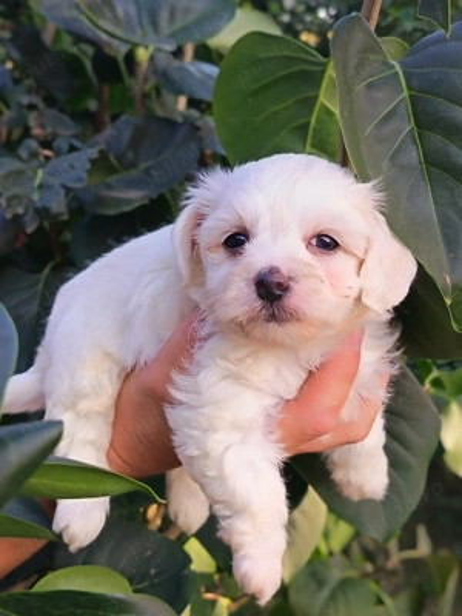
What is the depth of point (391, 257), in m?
0.442
